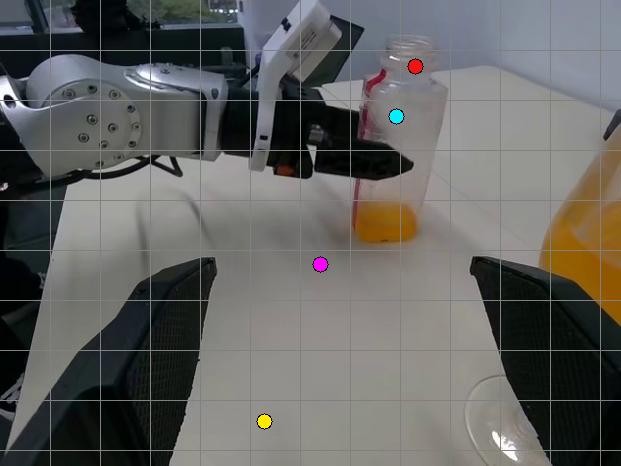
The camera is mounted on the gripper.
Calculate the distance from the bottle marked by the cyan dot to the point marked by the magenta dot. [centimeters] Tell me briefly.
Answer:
I'd say 12.6 cm.
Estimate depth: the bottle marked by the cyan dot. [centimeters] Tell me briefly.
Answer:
The camera is 26.9 cm from the bottle marked by the cyan dot.
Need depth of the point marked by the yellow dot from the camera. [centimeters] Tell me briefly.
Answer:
The depth is 21.0 cm.
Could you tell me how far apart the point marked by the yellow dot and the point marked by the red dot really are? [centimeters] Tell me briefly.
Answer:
~24.1 cm
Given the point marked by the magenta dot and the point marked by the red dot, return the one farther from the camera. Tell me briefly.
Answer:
The point marked by the magenta dot, I'd say.
